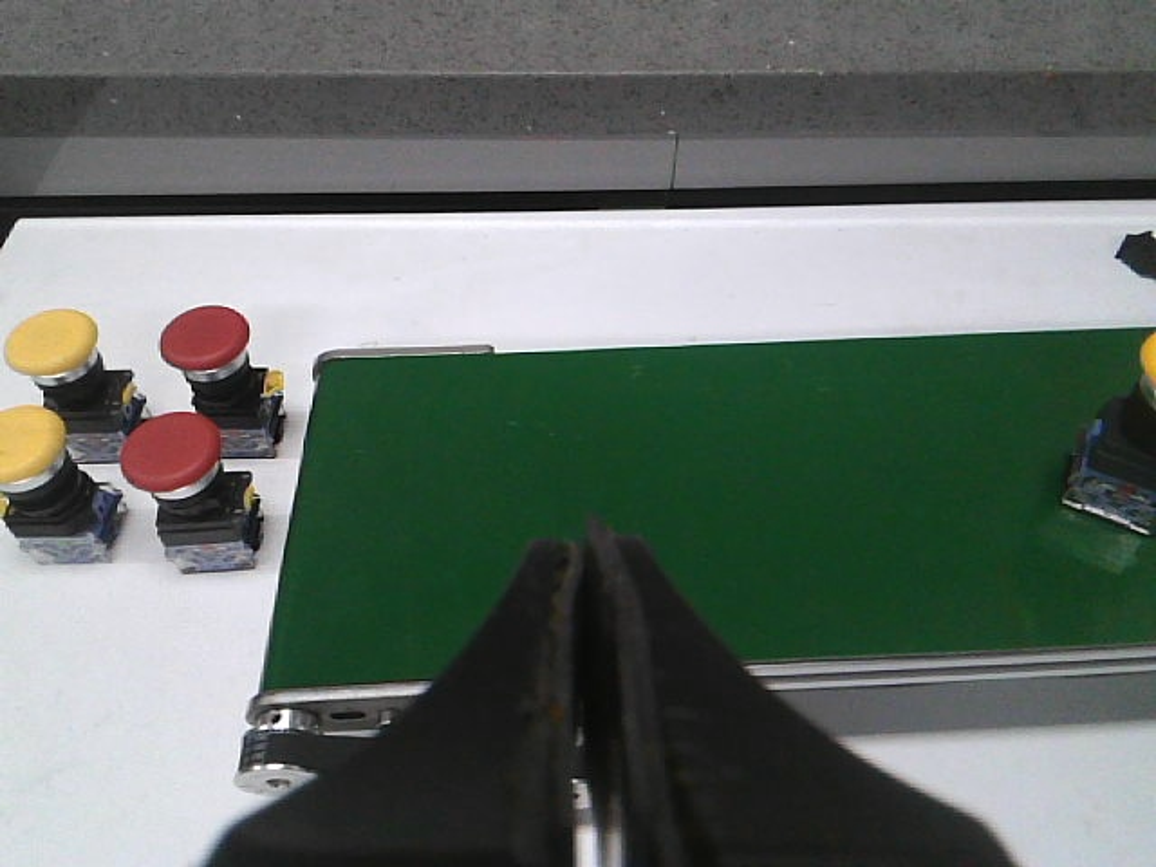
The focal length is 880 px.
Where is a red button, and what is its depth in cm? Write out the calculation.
Pixel: (203, 338)
Endpoints: (161, 337), (248, 337)
Size in the image = 248 − 161 = 87 px
True size ≈ 3.7 cm
Depth = focal length × true size ÷ size in the image = 880 × 3.7 ÷ 87 = 37.4 cm
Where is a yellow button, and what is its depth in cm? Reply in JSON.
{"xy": [49, 344], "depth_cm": 38.7}
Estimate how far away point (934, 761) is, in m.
0.349
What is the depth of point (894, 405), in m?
0.378
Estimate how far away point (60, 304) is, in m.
0.510
